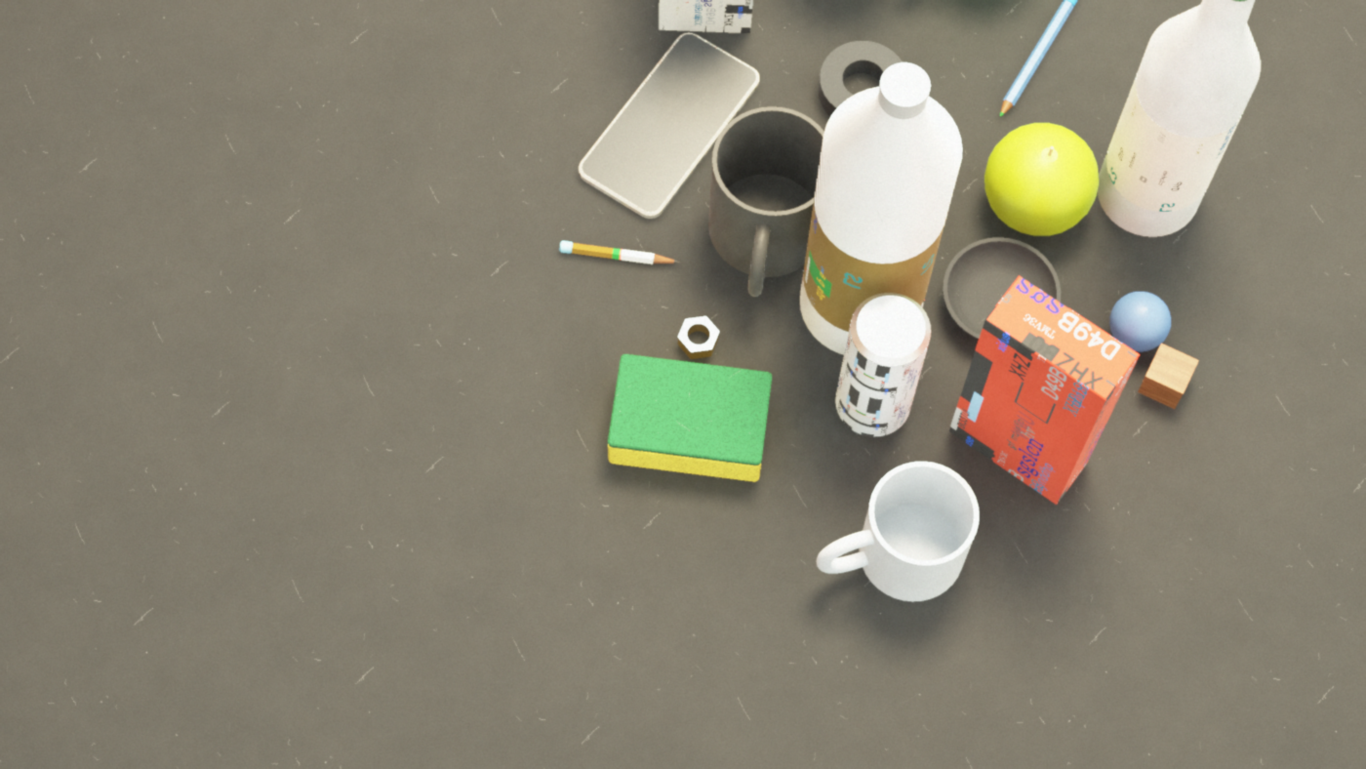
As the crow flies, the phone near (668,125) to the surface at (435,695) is 0.46 m.
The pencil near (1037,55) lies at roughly 1.79 m from the camera.
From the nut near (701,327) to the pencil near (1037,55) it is 0.34 m.
